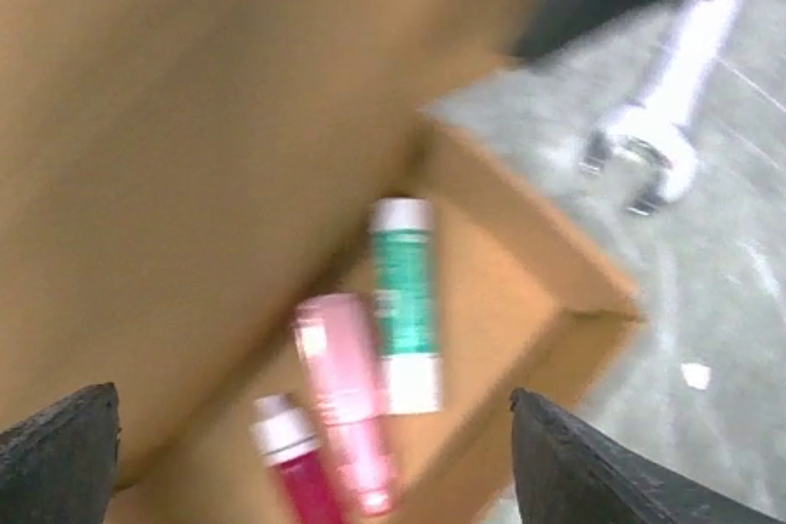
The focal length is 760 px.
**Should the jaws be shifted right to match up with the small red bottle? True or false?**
false

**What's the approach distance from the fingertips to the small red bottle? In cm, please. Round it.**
6 cm

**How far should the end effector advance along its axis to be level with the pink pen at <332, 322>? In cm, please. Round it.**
10 cm

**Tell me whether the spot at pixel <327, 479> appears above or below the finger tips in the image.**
below

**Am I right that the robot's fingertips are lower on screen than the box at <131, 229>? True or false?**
true

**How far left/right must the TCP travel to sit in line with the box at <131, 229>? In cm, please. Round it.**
5 cm to the left

